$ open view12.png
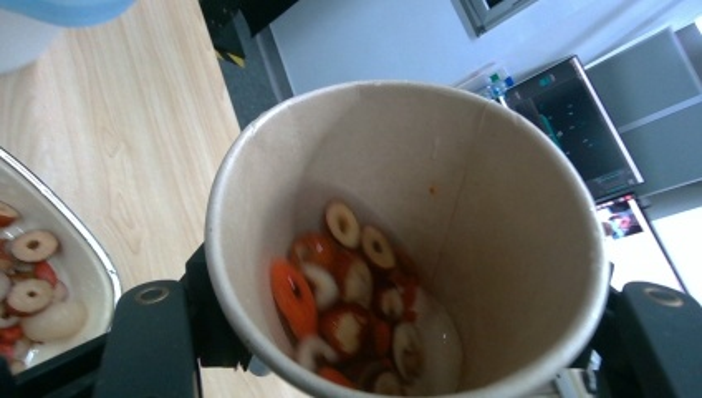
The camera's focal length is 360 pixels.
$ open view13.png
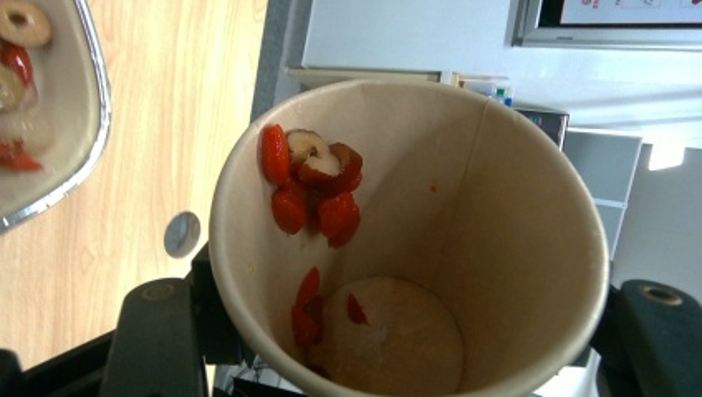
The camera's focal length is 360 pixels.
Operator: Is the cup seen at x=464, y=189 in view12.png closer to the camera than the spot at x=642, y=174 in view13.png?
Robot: Yes
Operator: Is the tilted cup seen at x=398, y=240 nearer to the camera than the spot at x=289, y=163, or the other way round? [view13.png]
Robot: The spot at x=289, y=163
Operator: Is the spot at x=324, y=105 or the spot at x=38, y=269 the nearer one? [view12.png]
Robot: The spot at x=324, y=105
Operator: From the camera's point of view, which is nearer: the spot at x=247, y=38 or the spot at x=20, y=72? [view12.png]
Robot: The spot at x=20, y=72
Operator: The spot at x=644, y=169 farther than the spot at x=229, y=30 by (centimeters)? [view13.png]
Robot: 164.9 cm
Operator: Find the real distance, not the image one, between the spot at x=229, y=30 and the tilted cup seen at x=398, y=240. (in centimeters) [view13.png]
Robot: 34.4 cm
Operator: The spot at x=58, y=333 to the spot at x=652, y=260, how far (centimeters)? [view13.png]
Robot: 268.4 cm
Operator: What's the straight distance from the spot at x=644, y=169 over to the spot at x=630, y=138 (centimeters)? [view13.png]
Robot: 42.0 cm
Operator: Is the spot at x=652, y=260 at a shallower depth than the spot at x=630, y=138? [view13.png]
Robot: No
